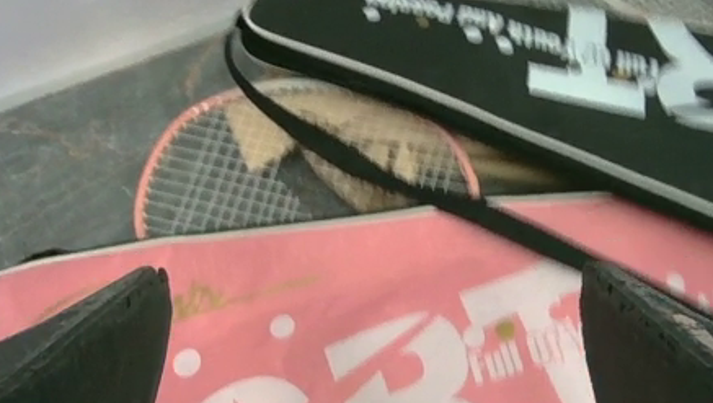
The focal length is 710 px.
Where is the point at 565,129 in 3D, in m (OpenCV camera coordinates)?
(0.139, -0.048, 0.465)

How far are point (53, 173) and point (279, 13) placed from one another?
8.53 inches

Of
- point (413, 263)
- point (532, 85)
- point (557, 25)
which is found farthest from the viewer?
point (557, 25)

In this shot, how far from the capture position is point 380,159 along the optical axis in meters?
0.498

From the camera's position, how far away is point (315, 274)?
0.453 metres

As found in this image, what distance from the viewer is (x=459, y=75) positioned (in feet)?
1.596

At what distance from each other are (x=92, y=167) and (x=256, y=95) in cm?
15.2

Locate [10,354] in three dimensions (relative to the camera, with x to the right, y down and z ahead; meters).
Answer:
(-0.047, 0.021, 0.098)

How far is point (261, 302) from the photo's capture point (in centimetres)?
45.0

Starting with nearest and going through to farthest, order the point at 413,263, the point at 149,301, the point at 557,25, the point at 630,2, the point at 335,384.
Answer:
the point at 149,301
the point at 335,384
the point at 413,263
the point at 557,25
the point at 630,2

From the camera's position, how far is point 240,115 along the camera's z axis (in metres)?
0.519

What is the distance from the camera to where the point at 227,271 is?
1.515ft

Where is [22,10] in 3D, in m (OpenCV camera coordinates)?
(-0.264, -0.151, 0.563)

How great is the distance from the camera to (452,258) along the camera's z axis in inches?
17.54

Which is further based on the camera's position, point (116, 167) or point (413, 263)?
point (116, 167)

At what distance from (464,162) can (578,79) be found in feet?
0.340

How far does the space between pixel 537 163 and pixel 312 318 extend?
0.178 metres

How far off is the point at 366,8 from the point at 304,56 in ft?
0.229

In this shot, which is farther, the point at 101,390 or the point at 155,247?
the point at 155,247

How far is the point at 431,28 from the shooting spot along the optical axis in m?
0.516

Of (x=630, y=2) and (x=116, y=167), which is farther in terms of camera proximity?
(x=630, y=2)

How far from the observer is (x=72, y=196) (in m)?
0.543

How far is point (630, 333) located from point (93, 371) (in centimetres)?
8.6
